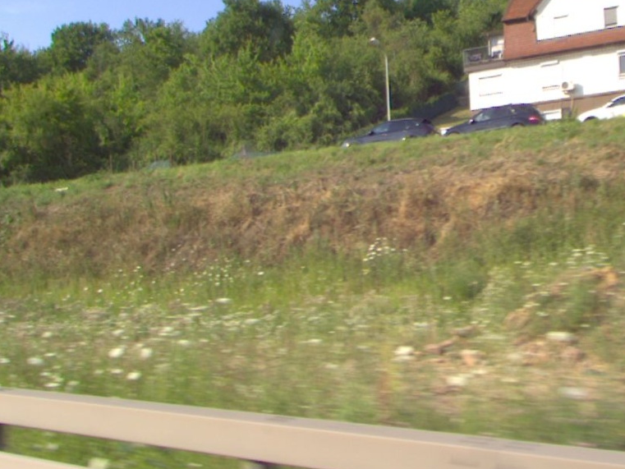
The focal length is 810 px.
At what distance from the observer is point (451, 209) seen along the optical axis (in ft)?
78.9

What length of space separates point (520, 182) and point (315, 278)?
6.74m

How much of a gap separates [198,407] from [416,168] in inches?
856

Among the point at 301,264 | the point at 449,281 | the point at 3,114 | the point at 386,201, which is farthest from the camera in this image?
the point at 3,114

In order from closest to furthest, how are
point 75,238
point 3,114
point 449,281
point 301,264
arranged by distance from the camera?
1. point 449,281
2. point 301,264
3. point 75,238
4. point 3,114

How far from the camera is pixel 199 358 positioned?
26.2ft

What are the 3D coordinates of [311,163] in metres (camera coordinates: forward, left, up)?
(33.51, -0.05, 2.76)

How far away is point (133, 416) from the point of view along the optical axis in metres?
7.60

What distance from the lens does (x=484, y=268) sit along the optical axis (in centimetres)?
2075

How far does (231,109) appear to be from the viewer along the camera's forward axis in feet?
194

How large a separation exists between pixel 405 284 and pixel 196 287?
288 inches

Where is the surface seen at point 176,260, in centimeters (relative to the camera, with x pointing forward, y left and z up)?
(2830, 453, -89)

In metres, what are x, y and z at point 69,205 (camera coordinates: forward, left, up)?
(34.16, 9.59, 1.07)

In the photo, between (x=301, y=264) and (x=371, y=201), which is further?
(x=371, y=201)

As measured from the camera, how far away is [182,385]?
7.99 metres

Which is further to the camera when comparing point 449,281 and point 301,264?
point 301,264

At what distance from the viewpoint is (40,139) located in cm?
6007

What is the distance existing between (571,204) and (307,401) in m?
16.8

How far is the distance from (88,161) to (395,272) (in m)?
45.8

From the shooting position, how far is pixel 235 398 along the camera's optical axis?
7506 mm

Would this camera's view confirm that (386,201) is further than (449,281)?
Yes

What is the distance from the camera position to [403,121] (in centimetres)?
6645

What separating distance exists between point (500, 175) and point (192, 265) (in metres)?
10.7
